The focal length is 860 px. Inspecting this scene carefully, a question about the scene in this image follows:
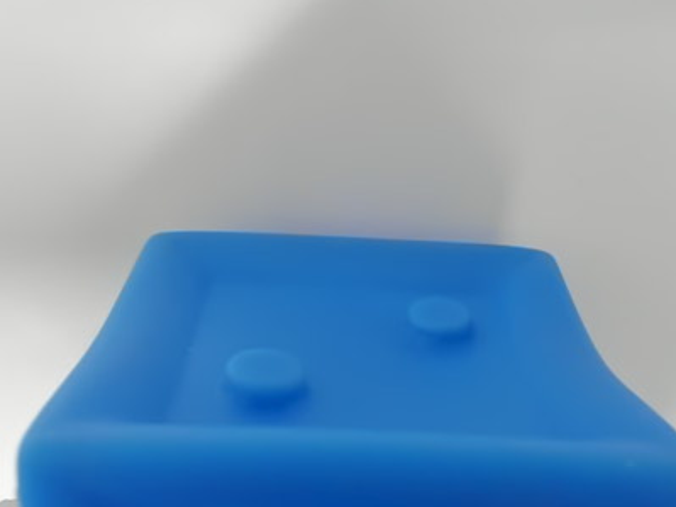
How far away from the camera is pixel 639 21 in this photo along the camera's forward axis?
0.109 m

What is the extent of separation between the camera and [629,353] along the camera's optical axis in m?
0.125

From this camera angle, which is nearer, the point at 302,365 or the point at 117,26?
the point at 302,365

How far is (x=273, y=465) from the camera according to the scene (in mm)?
72

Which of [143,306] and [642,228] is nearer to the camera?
[143,306]

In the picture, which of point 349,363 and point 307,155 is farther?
point 307,155

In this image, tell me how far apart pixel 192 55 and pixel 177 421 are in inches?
2.17

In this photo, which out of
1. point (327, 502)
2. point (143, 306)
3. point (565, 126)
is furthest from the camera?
point (565, 126)

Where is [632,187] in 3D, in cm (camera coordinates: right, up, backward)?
(4.0, 0.9, -11.6)

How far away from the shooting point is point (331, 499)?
72mm

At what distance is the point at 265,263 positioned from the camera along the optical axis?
0.103 metres

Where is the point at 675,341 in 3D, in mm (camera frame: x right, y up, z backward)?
(49, -13, -124)

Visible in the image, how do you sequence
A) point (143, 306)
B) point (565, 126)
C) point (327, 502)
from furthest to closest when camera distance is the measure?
point (565, 126) → point (143, 306) → point (327, 502)

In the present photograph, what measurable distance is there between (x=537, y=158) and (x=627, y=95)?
1.4 cm

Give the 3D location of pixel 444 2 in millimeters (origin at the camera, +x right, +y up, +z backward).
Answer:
(14, 32, -109)

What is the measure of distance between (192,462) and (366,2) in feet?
0.209

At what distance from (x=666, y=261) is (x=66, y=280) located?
0.085m

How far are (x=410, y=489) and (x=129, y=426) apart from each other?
2.4 cm

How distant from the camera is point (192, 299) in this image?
97mm

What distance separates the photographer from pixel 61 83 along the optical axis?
0.375 feet

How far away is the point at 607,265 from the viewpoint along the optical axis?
12.0cm

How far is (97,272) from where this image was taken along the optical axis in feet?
0.404
